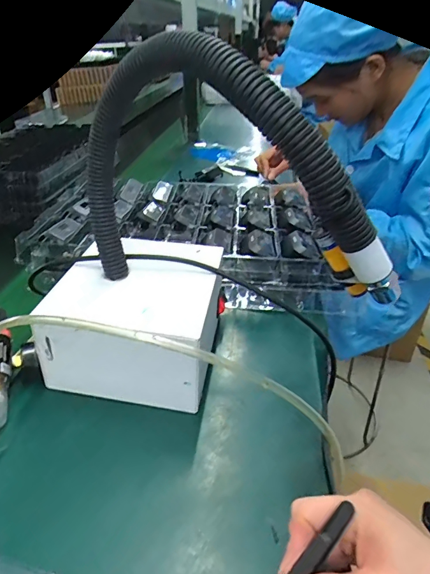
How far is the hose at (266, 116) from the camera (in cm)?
33.6
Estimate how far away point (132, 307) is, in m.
0.418
